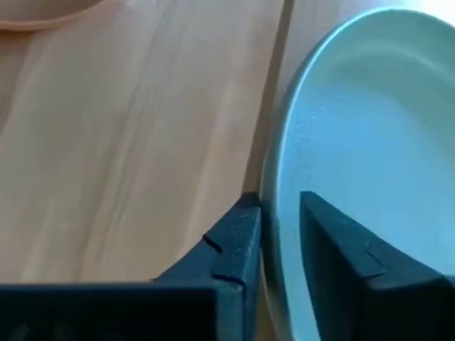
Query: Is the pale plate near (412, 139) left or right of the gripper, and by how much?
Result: 6.5 cm right
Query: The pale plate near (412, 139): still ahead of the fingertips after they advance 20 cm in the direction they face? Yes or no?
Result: No
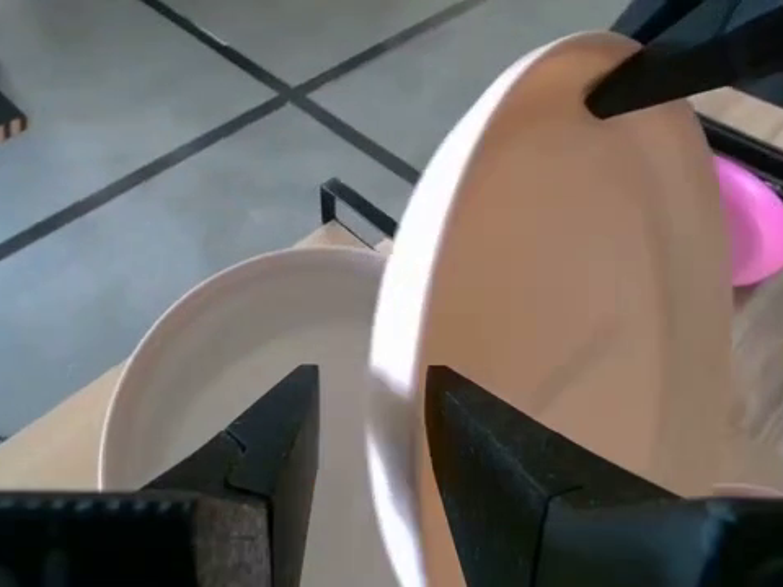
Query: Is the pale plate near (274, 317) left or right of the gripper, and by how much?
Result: 3.8 cm left
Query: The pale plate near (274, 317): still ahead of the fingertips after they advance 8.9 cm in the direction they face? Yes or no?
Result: Yes
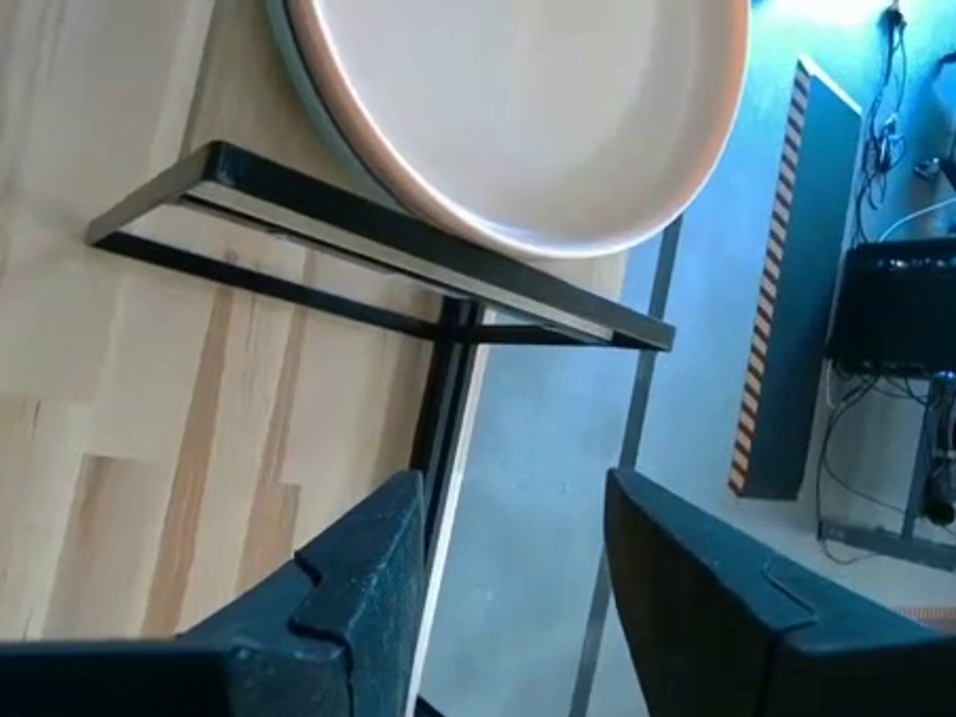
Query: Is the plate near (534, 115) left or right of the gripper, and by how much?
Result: 1.5 cm right
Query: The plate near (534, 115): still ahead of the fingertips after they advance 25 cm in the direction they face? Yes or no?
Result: No
